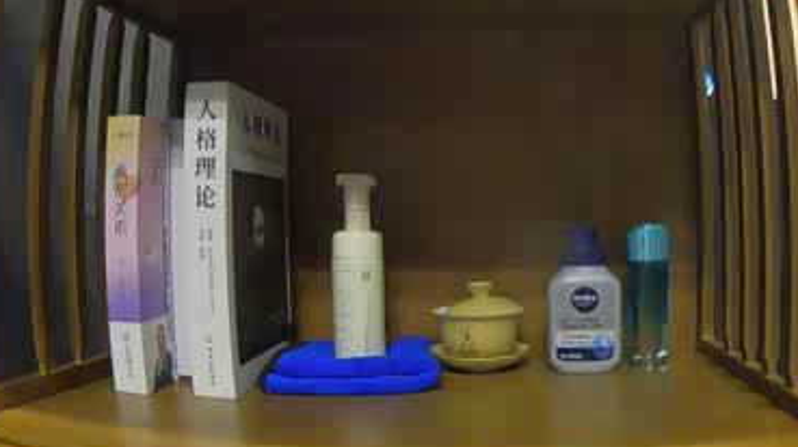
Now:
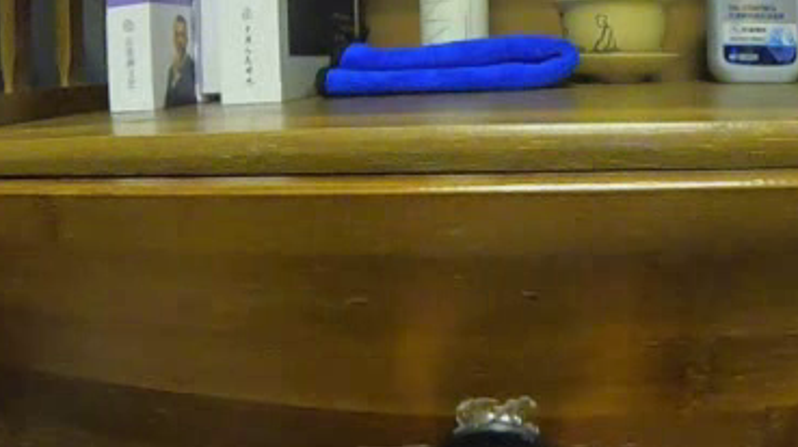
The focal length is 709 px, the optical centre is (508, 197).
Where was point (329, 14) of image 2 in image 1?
[269, 315]
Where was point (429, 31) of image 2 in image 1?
[339, 338]
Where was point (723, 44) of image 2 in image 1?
[557, 347]
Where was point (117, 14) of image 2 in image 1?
[117, 326]
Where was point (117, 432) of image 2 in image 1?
out of view
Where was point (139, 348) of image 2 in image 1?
out of view
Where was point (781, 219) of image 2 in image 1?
out of view
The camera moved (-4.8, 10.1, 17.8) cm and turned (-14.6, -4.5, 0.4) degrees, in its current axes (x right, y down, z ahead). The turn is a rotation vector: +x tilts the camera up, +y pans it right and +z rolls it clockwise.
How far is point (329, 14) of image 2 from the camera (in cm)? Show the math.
Same point in image 1: (269, 315)
Lens distortion: too large to triangulate
Estimated depth ≈ 42.0 cm
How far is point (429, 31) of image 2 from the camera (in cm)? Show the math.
Same point in image 1: (339, 338)
Lens distortion: too large to triangulate
Estimated depth ≈ 42.6 cm
